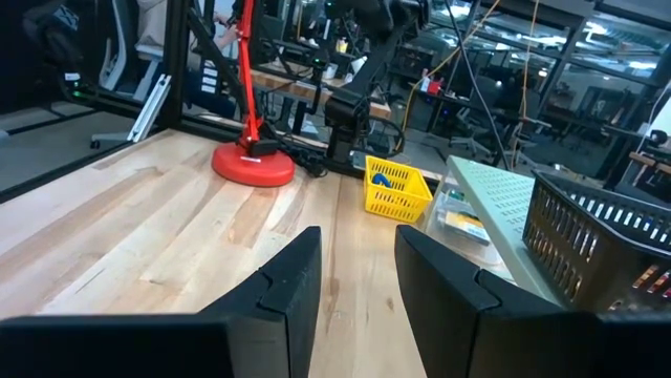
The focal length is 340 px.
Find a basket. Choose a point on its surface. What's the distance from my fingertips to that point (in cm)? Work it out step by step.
Where the fingertips would meet: at (367, 244), depth ~ 10.9 cm
Basket: at (399, 203), depth ~ 58.2 cm
Ahead = object depth - fingertip depth = 58.2 - 10.9 = 47.3 cm
Right of the fingertips ~ 10.1 cm
Down from the fingertips ~ 1.1 cm
Straight-line distance = sqrt(ahead**2 + right**2 + down**2) = sqrt(47.3**2 + 10.1**2 + 1.1**2) = 48.4 cm
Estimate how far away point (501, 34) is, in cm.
407.5
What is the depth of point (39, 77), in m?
0.69
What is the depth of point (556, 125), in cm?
417.9
